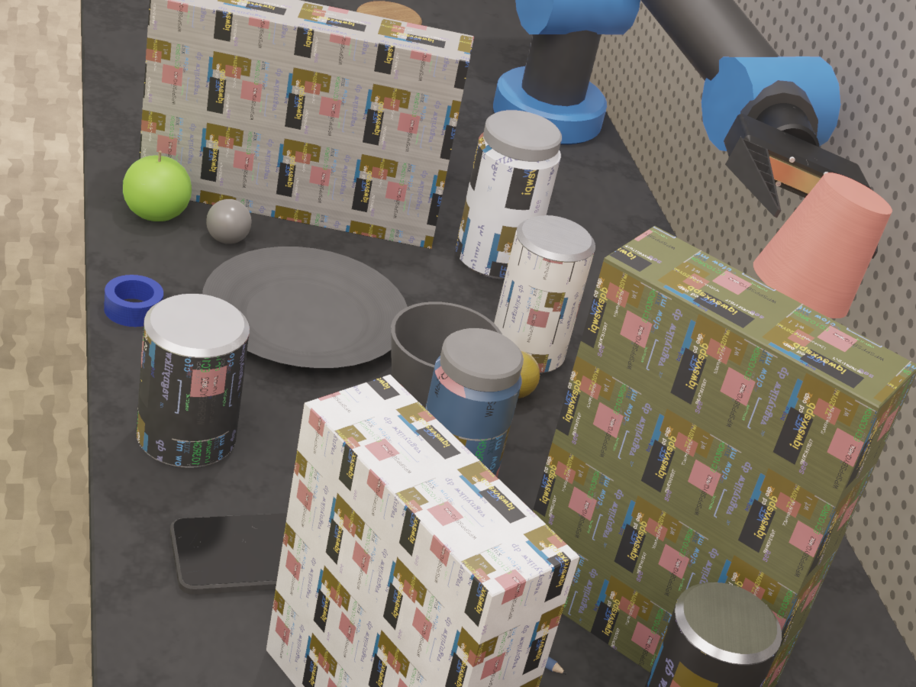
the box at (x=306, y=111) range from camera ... 134 cm
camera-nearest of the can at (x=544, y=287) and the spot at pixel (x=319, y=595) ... The spot at pixel (x=319, y=595)
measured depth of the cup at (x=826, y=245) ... 119 cm
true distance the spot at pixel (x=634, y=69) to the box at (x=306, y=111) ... 86 cm
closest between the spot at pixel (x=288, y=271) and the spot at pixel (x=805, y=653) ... The spot at pixel (x=805, y=653)
